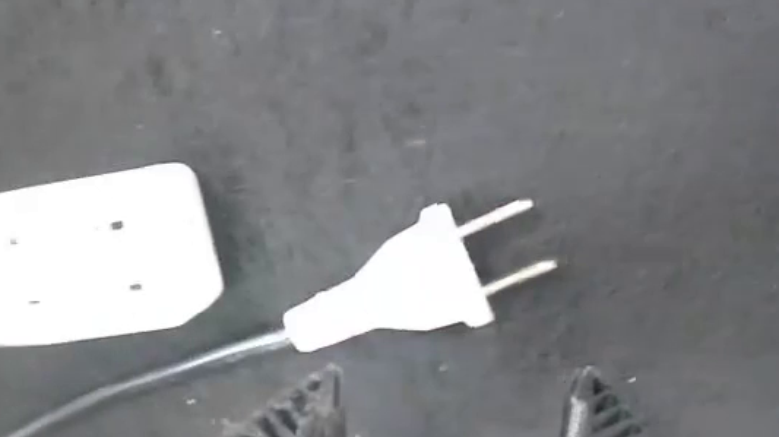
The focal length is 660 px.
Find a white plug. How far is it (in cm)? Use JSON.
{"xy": [420, 284], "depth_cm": 13.1}
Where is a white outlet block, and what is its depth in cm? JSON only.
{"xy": [88, 231], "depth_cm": 12.9}
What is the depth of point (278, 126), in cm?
13.2
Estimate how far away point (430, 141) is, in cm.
13.0
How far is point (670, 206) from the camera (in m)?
0.129
